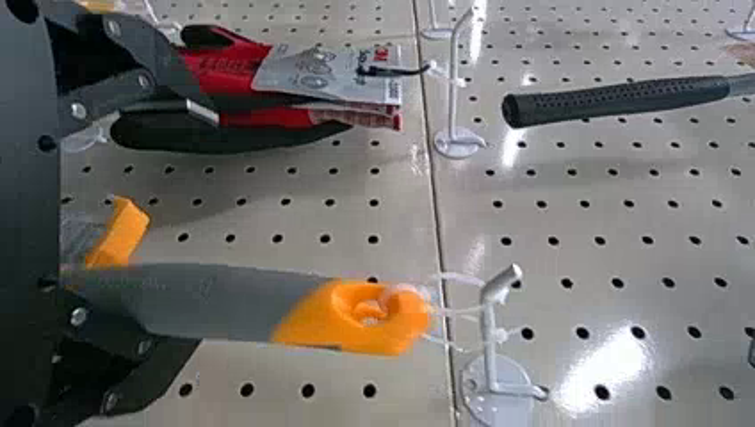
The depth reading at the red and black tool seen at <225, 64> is 9.2 inches.
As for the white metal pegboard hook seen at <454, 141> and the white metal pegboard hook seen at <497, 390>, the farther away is the white metal pegboard hook seen at <454, 141>.
